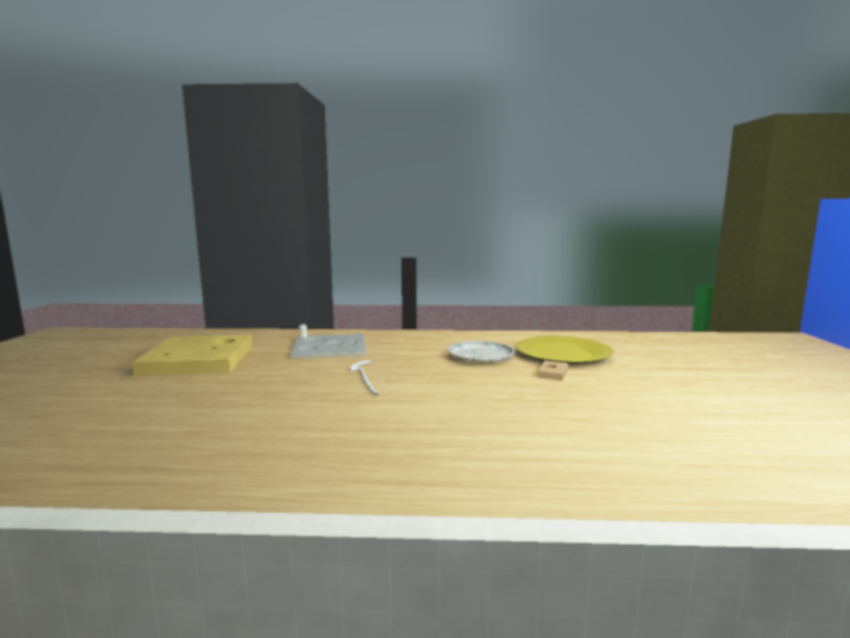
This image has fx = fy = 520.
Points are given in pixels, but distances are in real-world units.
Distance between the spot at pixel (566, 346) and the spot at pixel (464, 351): 9.1 inches
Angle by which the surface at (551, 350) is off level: 3°
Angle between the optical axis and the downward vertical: 78°
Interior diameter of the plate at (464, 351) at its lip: 5.2 inches
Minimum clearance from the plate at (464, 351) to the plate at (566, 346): 0.4 inches
